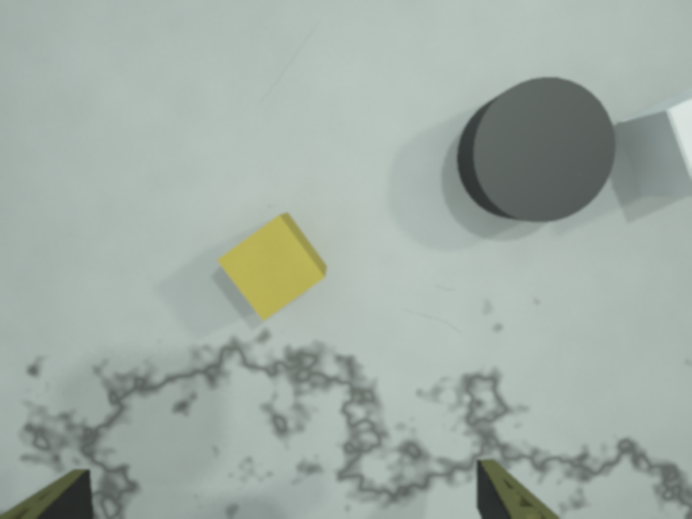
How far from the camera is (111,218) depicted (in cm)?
15.0

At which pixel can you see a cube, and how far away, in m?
(273, 265), 0.131 m

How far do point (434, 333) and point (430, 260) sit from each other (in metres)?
0.024

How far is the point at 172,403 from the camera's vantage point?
0.158 metres

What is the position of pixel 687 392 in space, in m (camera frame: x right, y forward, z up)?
(0.115, 0.160, -0.045)

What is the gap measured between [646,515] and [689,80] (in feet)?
0.478

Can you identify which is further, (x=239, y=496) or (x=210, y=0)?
(x=239, y=496)

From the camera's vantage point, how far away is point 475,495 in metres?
0.164

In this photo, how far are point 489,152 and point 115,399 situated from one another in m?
0.141

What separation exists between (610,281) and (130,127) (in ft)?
0.523

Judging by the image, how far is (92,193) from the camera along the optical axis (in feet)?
0.488

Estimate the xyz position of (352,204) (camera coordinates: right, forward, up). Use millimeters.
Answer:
(2, 150, 17)

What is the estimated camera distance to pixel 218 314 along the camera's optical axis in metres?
0.154

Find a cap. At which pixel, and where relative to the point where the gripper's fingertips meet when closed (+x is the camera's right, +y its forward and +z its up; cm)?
(537,150), offset (6.8, 0.7, 8.9)

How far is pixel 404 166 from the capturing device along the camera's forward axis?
0.488ft

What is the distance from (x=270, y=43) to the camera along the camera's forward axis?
0.143 m

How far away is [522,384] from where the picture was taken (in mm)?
159
